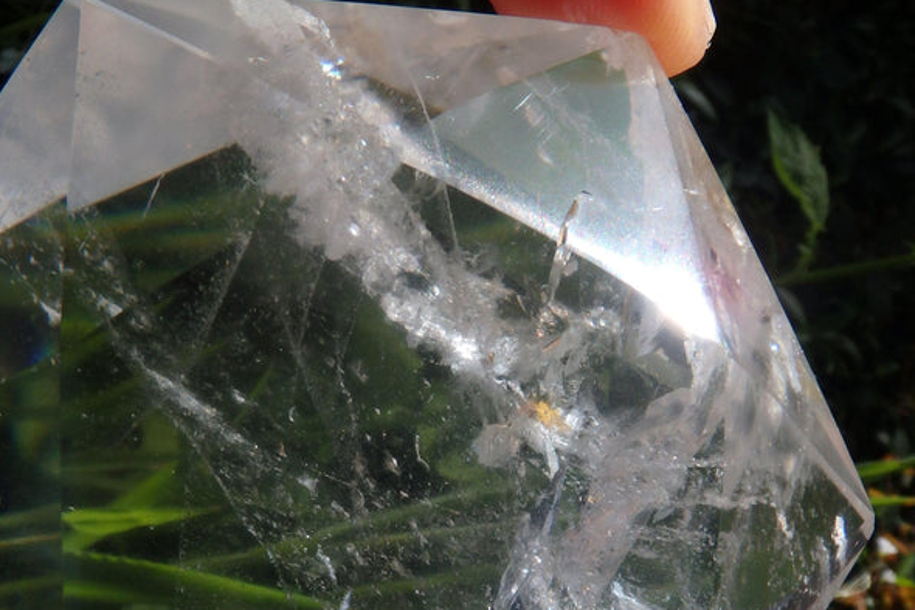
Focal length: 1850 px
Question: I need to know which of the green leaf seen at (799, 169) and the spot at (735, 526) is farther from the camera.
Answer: the green leaf seen at (799, 169)

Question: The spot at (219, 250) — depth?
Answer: 19.9 cm

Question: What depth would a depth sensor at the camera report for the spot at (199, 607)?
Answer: 19.8 cm

